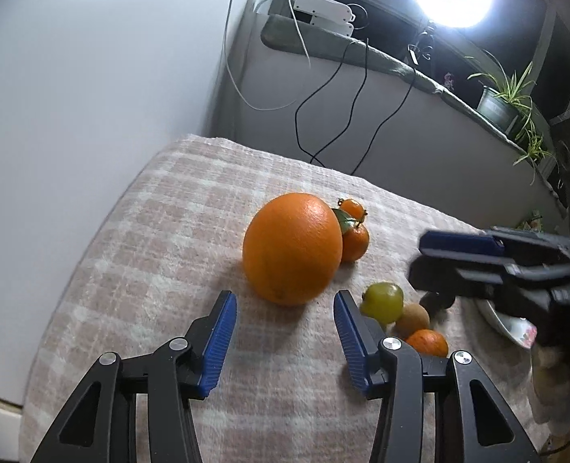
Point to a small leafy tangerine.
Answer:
(354, 242)

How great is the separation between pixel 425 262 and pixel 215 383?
0.321 ft

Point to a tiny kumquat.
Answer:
(351, 208)

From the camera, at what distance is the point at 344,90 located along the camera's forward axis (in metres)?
0.47

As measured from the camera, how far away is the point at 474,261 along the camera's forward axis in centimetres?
8.3

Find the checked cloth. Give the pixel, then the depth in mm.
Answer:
[148,255], 159 mm

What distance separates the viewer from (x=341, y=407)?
0.12 metres

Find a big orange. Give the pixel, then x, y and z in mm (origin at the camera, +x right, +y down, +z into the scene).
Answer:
(292, 248), at (4, 9, 135)

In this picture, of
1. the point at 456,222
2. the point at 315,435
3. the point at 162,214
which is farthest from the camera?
the point at 456,222

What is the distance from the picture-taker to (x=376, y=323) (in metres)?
0.09

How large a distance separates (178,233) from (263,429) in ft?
0.49

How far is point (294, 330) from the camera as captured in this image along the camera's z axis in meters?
0.15

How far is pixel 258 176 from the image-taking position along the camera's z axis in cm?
26.3

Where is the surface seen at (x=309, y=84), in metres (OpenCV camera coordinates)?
(0.053, -0.314, 0.466)

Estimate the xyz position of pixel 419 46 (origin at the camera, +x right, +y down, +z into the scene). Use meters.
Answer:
(0.373, -0.516, 0.473)

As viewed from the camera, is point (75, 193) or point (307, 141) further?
point (307, 141)

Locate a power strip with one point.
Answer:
[323,13]

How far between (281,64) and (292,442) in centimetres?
58.4

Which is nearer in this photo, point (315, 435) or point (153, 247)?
point (315, 435)

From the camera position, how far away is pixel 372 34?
453mm

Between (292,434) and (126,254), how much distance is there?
159mm

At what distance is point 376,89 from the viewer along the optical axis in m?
0.46

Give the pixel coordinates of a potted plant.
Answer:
(500, 97)
